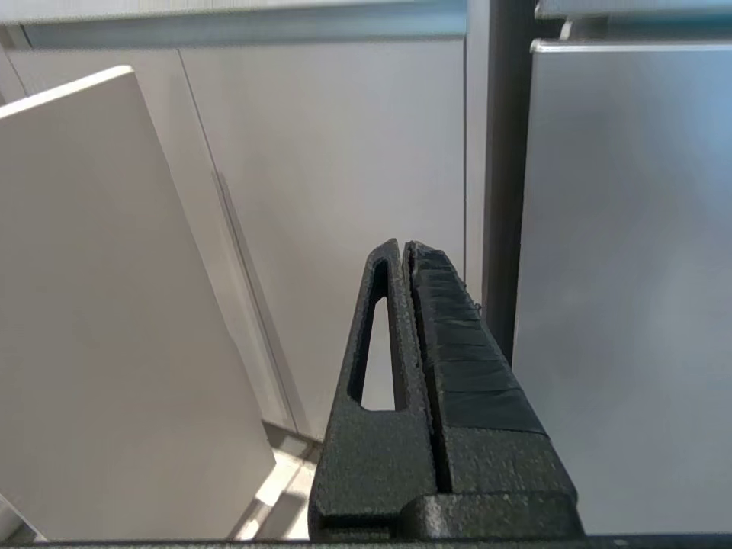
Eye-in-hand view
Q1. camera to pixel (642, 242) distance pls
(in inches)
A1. The camera is 14 inches from pixel (642, 242).

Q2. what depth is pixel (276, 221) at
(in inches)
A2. Its depth is about 24 inches.

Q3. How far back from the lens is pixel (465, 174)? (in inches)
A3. Around 18 inches.

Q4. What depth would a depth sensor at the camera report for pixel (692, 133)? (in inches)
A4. Maybe 12 inches.

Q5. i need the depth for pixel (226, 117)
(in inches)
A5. 21 inches or so.

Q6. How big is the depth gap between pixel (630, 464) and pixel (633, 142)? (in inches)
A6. Something like 6 inches.

